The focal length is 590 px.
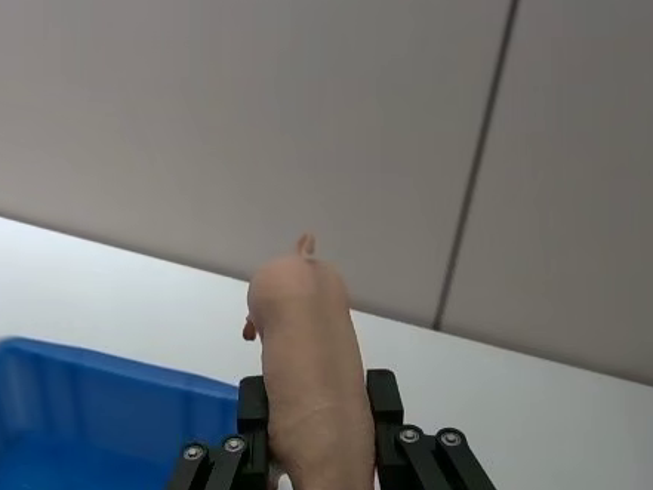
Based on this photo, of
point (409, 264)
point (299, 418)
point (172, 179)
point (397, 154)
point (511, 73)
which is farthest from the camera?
point (172, 179)

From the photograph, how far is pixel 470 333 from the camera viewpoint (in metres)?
0.541

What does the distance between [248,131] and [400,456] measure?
418 mm

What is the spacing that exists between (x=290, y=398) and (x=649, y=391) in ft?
1.481

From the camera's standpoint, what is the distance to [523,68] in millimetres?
435

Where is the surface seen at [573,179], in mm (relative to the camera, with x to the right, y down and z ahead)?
(190, -50, 458)

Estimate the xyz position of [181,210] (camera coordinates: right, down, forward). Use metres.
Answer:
(-0.146, -0.034, 0.579)

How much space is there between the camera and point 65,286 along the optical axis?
1.741 feet

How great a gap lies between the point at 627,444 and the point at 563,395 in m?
0.057

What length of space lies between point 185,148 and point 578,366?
40.8 centimetres

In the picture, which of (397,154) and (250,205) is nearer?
(397,154)

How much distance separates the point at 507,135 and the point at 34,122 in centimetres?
46.2

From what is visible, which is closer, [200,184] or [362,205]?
[362,205]

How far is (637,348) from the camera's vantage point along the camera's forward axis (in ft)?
1.642

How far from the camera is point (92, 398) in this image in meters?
0.350

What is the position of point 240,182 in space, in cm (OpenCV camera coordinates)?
(-8.1, -5.8, 54.6)

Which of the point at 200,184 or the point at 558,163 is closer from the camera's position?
the point at 558,163

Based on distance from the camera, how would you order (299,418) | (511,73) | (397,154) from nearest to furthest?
(299,418) < (511,73) < (397,154)

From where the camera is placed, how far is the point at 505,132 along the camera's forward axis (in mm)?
458

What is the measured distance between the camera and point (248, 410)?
15.0cm

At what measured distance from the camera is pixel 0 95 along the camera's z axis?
23.04 inches

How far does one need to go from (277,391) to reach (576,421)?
379mm

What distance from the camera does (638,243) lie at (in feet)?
1.522
